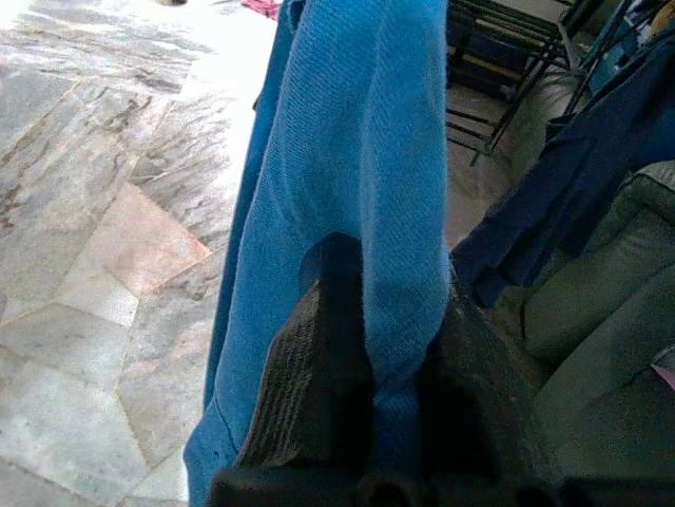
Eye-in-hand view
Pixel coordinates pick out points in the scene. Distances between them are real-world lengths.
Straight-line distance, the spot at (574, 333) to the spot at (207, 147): 108.0cm.
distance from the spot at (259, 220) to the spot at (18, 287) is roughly 96.6cm
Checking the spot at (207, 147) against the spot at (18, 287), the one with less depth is the spot at (18, 287).
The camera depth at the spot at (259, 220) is 10.6cm.
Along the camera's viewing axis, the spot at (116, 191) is 107.9cm out.
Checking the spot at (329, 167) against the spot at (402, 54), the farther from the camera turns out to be the spot at (329, 167).
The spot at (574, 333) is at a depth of 87.0cm.
